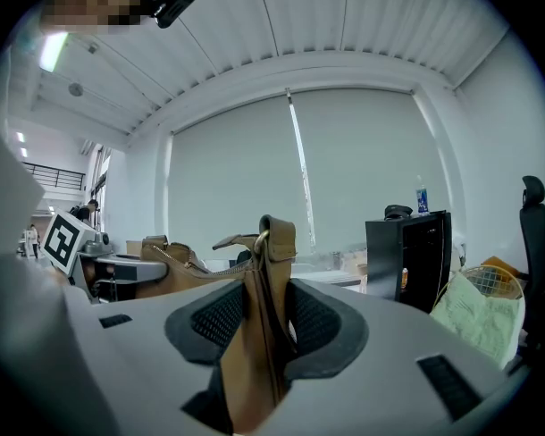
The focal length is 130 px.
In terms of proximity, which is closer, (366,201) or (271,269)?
(271,269)

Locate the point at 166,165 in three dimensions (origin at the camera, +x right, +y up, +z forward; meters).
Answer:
(-1.486, 0.719, 1.511)

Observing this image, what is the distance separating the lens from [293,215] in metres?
1.25

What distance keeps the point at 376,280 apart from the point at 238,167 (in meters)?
1.55

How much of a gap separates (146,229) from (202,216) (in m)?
0.77

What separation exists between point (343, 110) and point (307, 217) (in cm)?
125.3

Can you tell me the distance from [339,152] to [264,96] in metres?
1.11

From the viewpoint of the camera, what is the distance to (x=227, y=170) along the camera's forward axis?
1.36 metres

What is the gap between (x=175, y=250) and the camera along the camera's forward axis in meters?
0.19

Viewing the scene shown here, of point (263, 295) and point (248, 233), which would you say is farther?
point (248, 233)

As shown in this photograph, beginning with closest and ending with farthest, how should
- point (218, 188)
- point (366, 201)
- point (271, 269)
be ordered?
point (271, 269)
point (366, 201)
point (218, 188)

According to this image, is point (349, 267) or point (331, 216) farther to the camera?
point (349, 267)

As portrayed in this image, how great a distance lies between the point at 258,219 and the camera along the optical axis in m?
1.30

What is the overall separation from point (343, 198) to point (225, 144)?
4.541ft

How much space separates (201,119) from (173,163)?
71.6 centimetres

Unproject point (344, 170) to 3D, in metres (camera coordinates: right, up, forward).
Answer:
(0.680, 0.443, 1.139)

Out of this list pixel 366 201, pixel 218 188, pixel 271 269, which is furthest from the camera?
pixel 218 188

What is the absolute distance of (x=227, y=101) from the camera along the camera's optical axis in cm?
127.7

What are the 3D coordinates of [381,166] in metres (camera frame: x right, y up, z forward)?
(1.070, 0.490, 1.065)

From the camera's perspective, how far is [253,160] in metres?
1.31

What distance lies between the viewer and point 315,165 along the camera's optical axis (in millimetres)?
1192

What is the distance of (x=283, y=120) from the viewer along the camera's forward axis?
1.25m

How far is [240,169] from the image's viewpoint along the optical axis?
52.53 inches
